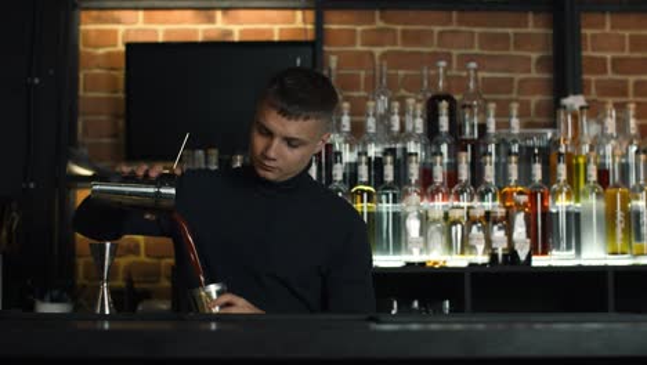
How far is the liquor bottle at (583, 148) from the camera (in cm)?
286.0
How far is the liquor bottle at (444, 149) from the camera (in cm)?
285.2
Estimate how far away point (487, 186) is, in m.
2.791
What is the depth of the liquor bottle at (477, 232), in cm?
277.3
